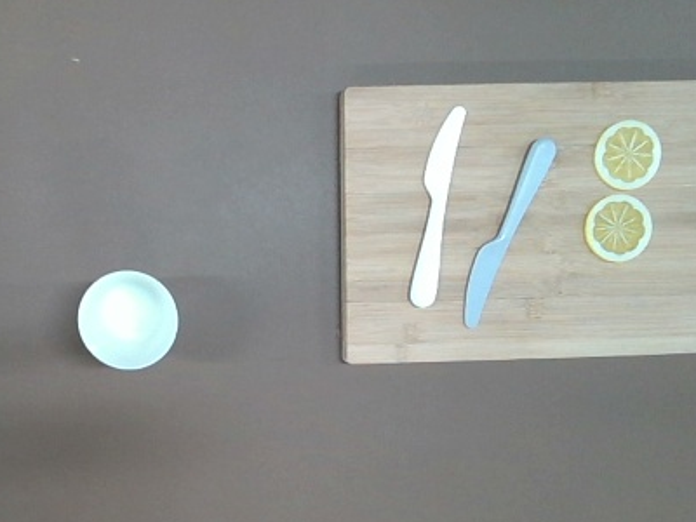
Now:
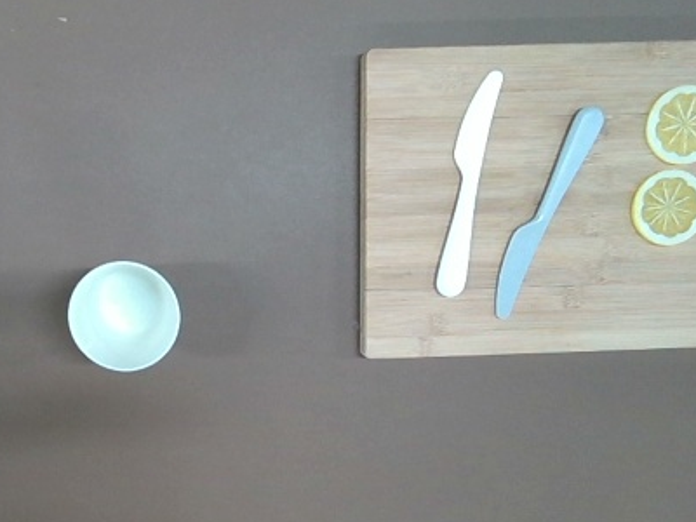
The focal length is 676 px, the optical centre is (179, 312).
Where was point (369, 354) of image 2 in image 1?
[351, 359]
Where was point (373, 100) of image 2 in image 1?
[350, 131]
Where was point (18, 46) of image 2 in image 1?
[35, 82]
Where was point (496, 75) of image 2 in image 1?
[459, 110]
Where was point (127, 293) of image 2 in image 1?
[131, 299]
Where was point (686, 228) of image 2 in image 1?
[633, 247]
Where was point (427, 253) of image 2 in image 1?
[401, 267]
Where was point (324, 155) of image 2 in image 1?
[308, 180]
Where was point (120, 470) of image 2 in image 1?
[123, 467]
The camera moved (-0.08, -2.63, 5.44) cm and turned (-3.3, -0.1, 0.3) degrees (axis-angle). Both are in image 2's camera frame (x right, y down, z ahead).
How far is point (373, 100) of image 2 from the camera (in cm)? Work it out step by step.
Same point in image 1: (350, 131)
Lens distortion: small
Corrected for the turn = (350, 131) rotated by (3.3, 0.1, -0.3) degrees = (353, 88)
Disparity in x = 353 - 373 = -20 px
Pixels from centre = 353 - 179 = 174 px
Depth = (focal length * move right - pixels from centre * move ahead) / disparity = (676 * (-0.08) - 174 * 5.44) / (-20) = (-54.08 - 946.56) / (-20) = -1000.64 / (-20) = 50.0 cm
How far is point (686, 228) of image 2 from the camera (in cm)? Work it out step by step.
Same point in image 1: (633, 247)
Lens distortion: small
Corrected for the turn = (633, 247) rotated by (3.3, 0.1, -0.3) degrees = (638, 205)
Disparity in x = 638 - 686 = -48 px
Pixels from centre = 638 - 179 = 459 px
Depth = (focal length * move right - pixels from centre * move ahead) / disparity = (676 * (-0.08) - 459 * 5.44) / (-48) = (-54.08 - 2496.96) / (-48) = -2551.04 / (-48) = 53.1 cm
